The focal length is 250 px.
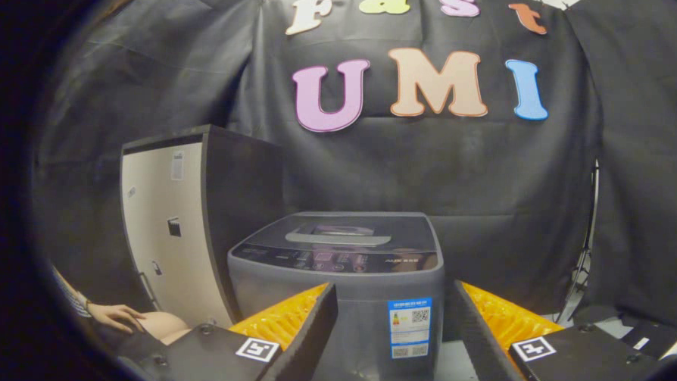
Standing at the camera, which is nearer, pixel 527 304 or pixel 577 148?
pixel 577 148

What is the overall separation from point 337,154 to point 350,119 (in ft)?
0.472

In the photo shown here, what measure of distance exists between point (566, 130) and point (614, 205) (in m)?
0.396

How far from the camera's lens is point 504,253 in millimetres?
687

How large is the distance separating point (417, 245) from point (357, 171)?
469 millimetres

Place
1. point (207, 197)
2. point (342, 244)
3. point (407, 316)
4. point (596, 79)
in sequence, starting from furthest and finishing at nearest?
1. point (596, 79)
2. point (342, 244)
3. point (207, 197)
4. point (407, 316)

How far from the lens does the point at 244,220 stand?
1.599ft

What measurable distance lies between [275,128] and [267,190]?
1.405 feet

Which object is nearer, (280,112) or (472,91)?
(472,91)

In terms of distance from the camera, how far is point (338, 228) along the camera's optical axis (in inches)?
20.72

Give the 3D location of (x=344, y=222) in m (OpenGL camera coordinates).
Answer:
(0.013, -0.084, -0.574)

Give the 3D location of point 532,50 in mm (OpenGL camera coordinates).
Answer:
(720, 667, -603)

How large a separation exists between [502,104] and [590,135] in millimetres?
426

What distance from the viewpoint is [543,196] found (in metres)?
0.637

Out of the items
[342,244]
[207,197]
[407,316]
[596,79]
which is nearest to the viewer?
[407,316]

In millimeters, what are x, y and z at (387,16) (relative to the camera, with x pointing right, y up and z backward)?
(138, 820, -764)

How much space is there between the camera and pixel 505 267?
2.258ft

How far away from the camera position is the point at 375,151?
79.1 cm

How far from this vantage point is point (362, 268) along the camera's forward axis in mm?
335

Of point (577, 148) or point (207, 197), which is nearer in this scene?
point (207, 197)

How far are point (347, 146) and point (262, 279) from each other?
0.594m

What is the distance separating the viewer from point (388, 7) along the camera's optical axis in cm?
76.7

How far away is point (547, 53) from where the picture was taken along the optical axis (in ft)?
1.911
